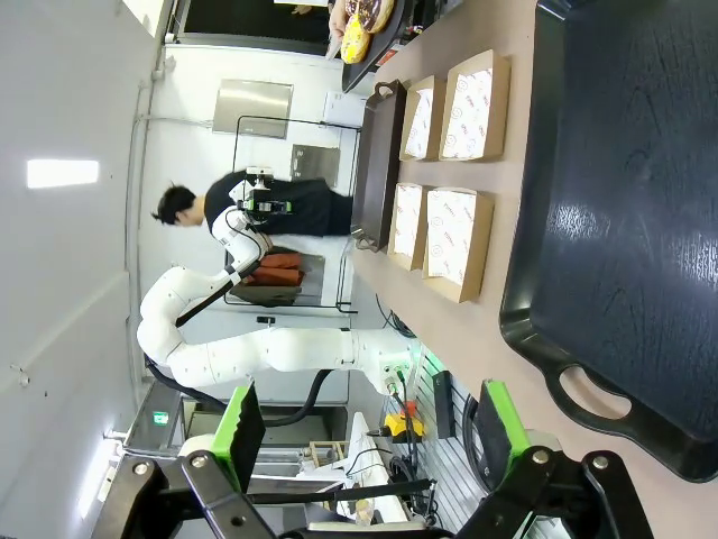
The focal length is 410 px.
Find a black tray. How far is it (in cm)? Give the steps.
Location: (377, 111)
Opposite edges: (369, 248), (386, 84)
Size in pixels = sqrt((386 - 369)**2 + (248 - 84)**2) = 165 px
Physical size ~ 41.1 cm
Depth = focal length * physical size / size in pixels = 410 * 41.1 / 165 = 102.1 cm
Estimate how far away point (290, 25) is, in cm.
395.3
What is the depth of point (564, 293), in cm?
35.3
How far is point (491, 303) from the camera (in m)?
0.487
